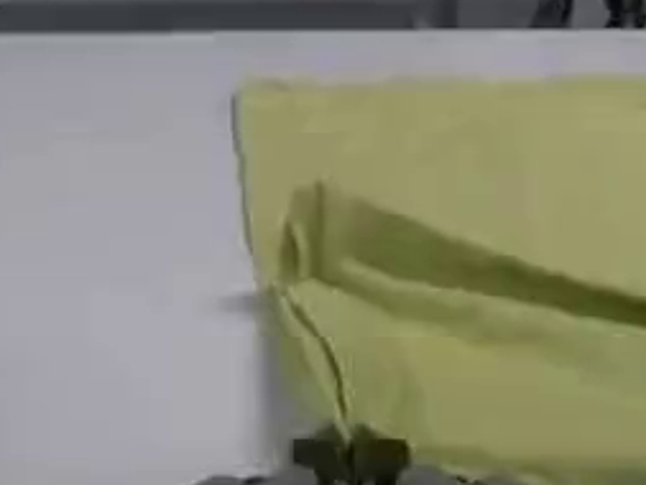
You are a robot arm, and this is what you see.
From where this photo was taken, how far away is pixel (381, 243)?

It's about 30.3 cm away.

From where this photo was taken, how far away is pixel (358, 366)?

It's about 24.5 cm away.

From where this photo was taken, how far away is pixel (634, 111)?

It's about 43.1 cm away.

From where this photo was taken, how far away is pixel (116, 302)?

It's about 29.2 cm away.

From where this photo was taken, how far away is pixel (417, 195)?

It's about 36.0 cm away.

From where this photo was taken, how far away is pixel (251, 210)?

It's about 34.4 cm away.

